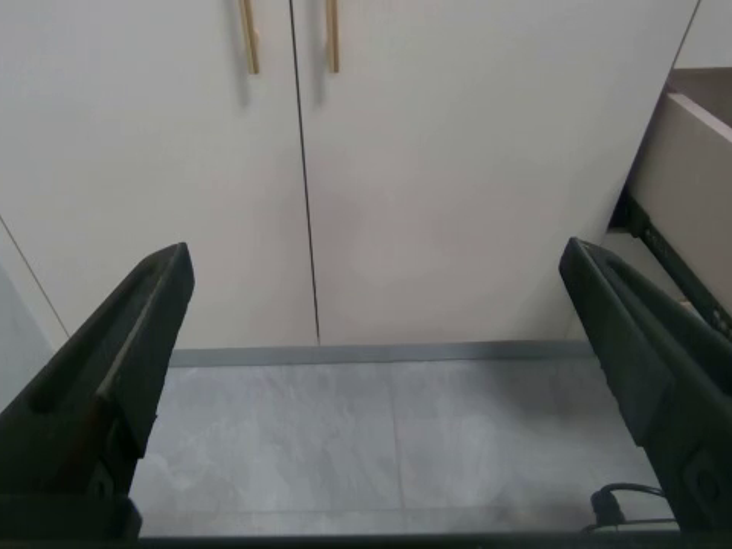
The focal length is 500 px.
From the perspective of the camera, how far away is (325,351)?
93.8 cm

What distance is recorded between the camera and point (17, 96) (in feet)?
1.68

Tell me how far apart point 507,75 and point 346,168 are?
0.21 m

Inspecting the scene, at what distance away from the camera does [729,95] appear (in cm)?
64.1

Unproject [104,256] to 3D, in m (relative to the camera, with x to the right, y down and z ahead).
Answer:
(-0.366, -0.025, 0.669)

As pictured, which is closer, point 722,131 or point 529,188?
point 722,131

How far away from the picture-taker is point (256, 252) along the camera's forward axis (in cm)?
69.3

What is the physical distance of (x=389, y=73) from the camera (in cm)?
53.9

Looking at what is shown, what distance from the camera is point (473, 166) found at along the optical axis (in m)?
0.63

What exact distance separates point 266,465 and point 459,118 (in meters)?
0.61

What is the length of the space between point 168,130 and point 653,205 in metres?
0.60

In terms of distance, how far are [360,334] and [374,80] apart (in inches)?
17.06

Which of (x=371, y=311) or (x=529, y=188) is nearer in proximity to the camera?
(x=529, y=188)

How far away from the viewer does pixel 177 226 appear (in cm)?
64.8

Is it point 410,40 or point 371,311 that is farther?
point 371,311

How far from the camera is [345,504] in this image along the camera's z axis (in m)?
0.76

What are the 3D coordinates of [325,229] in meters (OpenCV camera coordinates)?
(-0.056, -0.062, 0.678)
